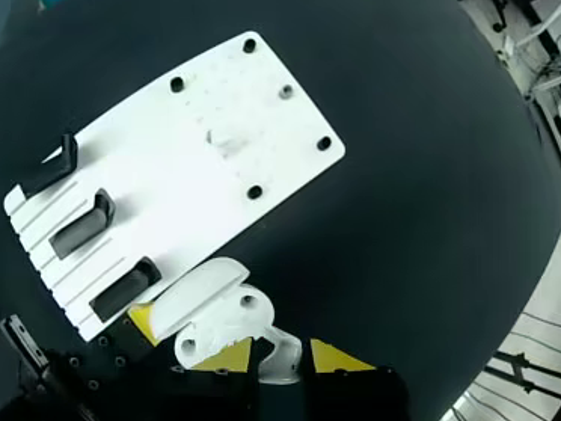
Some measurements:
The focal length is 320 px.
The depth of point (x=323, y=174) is 29.8 centimetres.
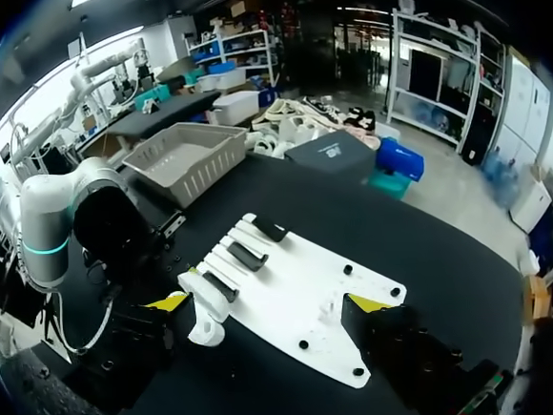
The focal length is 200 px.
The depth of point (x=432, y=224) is 31.3 centimetres.
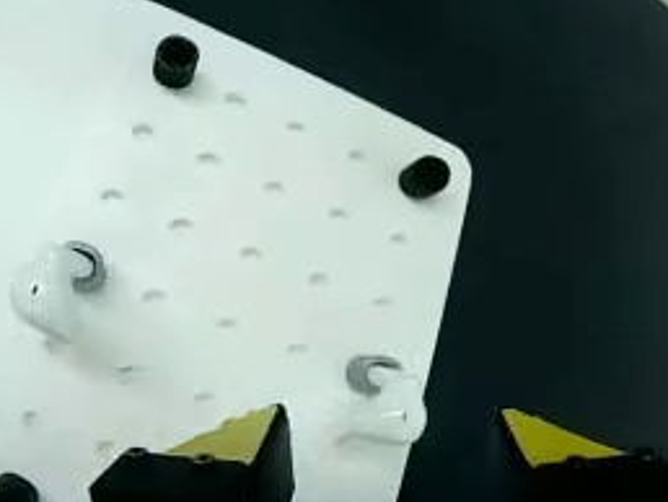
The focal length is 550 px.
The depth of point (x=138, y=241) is 13.4 centimetres.
